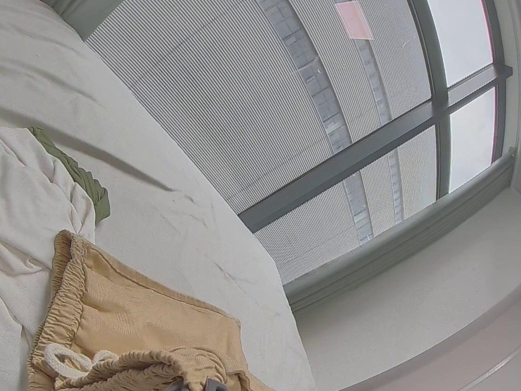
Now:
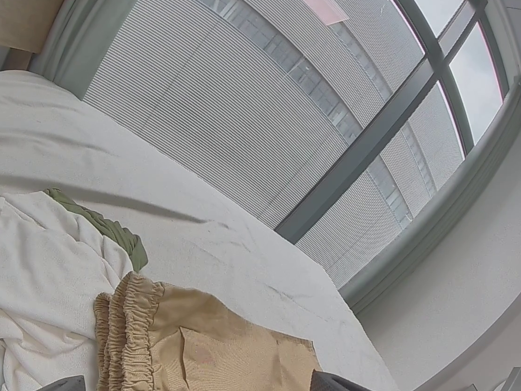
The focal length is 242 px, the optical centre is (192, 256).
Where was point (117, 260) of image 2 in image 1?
[83, 207]
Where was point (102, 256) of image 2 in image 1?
[70, 200]
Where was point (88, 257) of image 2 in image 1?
[58, 199]
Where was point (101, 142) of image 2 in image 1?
[92, 89]
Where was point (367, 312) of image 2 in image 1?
[306, 310]
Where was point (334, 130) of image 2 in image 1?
[325, 137]
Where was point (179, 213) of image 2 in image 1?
[149, 176]
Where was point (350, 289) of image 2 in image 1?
[295, 286]
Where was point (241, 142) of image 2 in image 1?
[228, 124]
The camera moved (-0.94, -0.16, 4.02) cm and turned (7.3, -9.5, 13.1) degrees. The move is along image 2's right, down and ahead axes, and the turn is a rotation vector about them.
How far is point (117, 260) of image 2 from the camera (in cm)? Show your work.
In image 1: (83, 207)
Lens distortion: too large to triangulate
Depth: about 26.4 cm
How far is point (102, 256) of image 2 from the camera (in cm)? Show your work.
In image 1: (70, 200)
Lens distortion: too large to triangulate
Depth: about 25.9 cm
